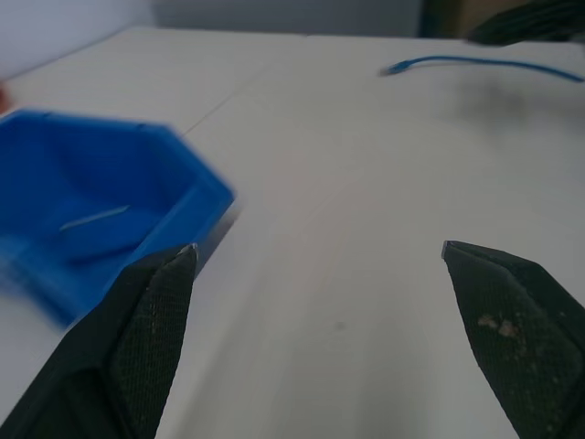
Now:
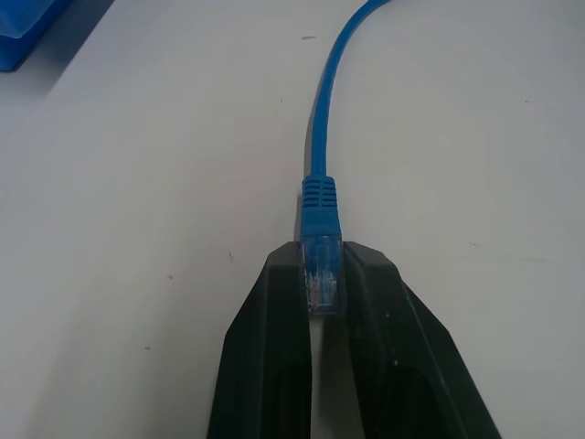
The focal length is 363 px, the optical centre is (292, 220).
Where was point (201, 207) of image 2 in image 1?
out of view
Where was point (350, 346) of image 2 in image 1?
on the gripper
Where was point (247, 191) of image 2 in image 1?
out of view
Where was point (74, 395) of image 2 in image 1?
out of view
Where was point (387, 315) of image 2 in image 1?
on the gripper
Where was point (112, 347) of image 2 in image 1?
out of view
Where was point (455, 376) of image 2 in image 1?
on the gripper
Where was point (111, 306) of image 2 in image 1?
out of view
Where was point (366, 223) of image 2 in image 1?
out of view
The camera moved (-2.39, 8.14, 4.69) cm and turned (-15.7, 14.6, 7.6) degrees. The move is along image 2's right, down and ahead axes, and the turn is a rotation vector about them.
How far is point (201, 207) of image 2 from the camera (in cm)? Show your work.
Match in image 1: out of view, so can't triangulate
Depth ≈ 11.3 cm
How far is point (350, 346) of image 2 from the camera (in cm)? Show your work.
Match in image 1: it moves with the camera, so can't triangulate
Depth ≈ 7.7 cm
